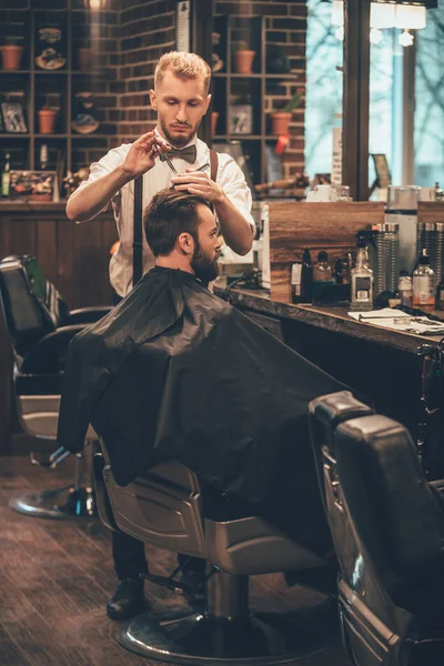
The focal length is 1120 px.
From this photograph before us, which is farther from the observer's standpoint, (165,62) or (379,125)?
(379,125)

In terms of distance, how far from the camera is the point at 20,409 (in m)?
4.09

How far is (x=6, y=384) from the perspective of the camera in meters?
5.09

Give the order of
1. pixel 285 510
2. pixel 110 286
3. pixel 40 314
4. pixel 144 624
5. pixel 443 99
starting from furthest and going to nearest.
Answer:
pixel 443 99, pixel 110 286, pixel 40 314, pixel 144 624, pixel 285 510

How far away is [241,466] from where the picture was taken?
252 cm

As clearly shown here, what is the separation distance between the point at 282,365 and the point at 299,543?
413 millimetres

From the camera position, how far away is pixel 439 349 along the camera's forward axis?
2.63 metres

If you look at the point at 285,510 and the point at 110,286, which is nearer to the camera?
the point at 285,510

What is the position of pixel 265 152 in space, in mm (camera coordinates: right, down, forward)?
(264, -1085, 6746)

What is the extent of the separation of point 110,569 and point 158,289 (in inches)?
48.2

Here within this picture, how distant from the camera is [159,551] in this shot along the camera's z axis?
12.4ft

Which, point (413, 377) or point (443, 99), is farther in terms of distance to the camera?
point (443, 99)

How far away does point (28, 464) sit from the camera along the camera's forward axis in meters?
5.02

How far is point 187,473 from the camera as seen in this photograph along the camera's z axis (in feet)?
8.46

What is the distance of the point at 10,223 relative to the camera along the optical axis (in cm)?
506

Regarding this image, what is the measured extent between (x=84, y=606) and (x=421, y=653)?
1.63 meters

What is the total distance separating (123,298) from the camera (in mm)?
3074

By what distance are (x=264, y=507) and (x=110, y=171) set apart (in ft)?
3.53

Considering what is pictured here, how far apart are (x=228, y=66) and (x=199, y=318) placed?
422 cm

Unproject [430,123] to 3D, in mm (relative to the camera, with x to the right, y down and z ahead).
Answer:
(1583, -1591, 8531)

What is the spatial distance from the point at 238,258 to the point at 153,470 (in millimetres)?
1680

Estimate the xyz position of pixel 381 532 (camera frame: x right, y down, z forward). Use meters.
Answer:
(0.24, 0.30, 1.68)

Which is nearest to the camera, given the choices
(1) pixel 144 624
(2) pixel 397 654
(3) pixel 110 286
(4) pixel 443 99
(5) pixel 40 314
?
(2) pixel 397 654
